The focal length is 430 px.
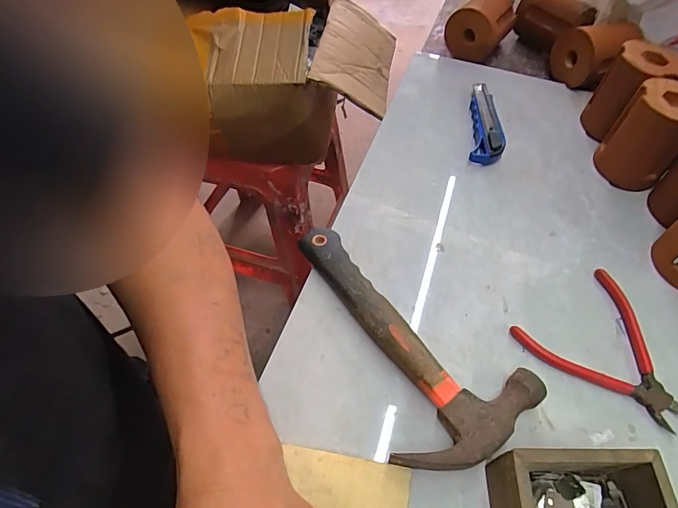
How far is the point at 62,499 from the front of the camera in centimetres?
22.0

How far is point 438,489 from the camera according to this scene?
31.0 cm

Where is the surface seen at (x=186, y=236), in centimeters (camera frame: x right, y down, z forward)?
(-10.3, -1.2, 30.2)

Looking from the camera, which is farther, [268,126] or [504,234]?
[268,126]

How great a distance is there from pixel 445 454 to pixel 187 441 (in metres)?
0.175

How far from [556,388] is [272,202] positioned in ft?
2.276

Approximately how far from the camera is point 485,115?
53.8cm

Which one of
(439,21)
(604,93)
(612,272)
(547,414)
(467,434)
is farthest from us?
(439,21)

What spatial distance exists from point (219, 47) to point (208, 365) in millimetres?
650

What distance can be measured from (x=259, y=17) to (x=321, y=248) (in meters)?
0.543

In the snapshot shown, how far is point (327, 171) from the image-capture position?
126.2 cm

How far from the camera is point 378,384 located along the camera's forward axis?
13.89 inches

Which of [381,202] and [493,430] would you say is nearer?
[493,430]

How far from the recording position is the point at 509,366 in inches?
14.11

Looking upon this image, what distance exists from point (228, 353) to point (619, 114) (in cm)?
49.7

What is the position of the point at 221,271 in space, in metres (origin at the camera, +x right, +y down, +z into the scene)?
(-0.080, 0.012, 0.302)

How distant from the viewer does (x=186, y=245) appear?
0.297 meters

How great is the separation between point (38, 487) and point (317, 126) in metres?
0.623

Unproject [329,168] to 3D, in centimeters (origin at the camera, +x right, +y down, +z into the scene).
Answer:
(-2.4, -24.5, 123.3)

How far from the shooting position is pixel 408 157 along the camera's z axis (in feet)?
1.681

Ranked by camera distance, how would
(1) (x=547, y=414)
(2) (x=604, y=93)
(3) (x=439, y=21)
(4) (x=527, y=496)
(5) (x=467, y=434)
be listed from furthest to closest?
1. (3) (x=439, y=21)
2. (2) (x=604, y=93)
3. (1) (x=547, y=414)
4. (5) (x=467, y=434)
5. (4) (x=527, y=496)

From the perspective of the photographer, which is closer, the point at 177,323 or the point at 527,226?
the point at 177,323

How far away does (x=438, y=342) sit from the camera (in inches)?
14.64
